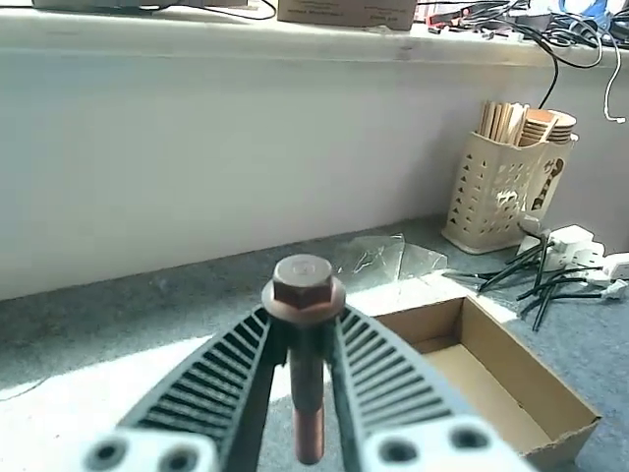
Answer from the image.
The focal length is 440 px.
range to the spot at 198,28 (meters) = 0.387
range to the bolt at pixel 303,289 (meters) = 0.114
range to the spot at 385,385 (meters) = 0.091
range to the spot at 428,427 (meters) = 0.076
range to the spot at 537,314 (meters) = 0.515
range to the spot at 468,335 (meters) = 0.441
